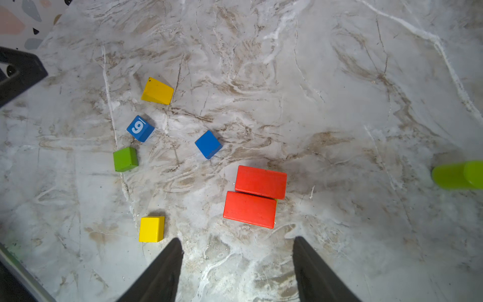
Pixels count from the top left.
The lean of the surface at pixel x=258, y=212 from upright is 88 deg.
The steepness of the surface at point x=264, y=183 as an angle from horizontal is 2 deg.
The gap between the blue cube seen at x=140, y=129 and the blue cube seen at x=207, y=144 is 0.08 meters.
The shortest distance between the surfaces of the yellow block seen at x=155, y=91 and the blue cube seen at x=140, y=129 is 0.03 meters.
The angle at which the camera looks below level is 76 deg.
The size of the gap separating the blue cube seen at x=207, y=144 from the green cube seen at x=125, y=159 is 0.10 meters.
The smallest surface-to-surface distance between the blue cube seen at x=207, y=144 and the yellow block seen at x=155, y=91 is 0.09 meters.
